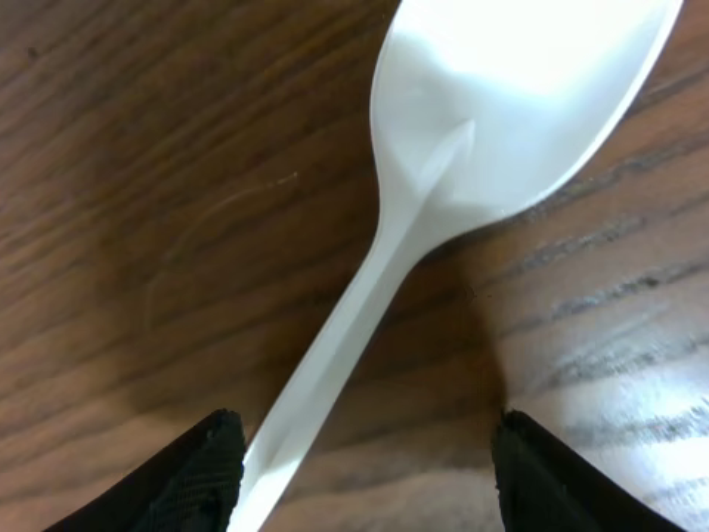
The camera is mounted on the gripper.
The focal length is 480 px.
camera-to-spot at pixel (612, 253) distance: 3.4 inches
distance the spot at pixel (364, 130) to the spot at pixel (523, 324): 1.9 inches
depth of the spot at pixel (262, 118): 3.6 inches
camera depth of the spot at pixel (697, 39): 3.0 inches
distant one of the spot at pixel (576, 200), the spot at pixel (154, 411): The spot at pixel (154, 411)
lens-to-spot at pixel (364, 130) distance: 3.5 inches
distance camera to the spot at pixel (523, 324): 3.6 inches
